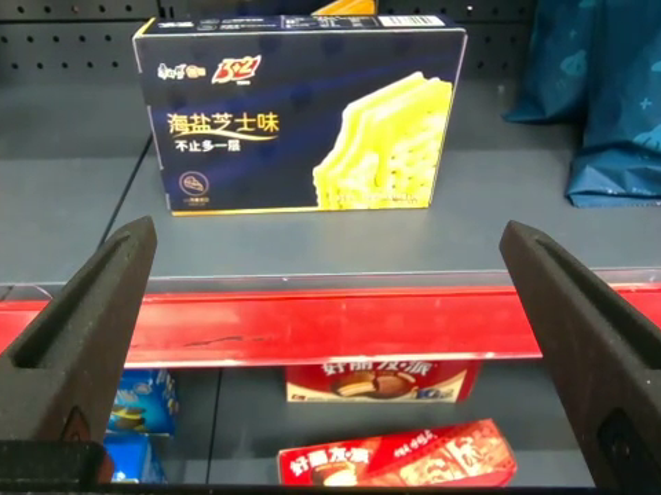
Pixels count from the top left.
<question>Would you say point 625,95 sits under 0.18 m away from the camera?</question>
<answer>No</answer>
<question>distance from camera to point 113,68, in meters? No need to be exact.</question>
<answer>0.52</answer>
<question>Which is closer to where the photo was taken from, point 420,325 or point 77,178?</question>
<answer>point 420,325</answer>
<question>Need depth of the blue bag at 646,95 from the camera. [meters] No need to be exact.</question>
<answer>0.35</answer>
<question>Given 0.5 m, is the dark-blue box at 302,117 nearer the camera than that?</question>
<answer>Yes</answer>
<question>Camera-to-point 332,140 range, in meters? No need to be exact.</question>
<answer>0.32</answer>
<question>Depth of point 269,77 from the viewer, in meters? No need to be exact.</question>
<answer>0.29</answer>
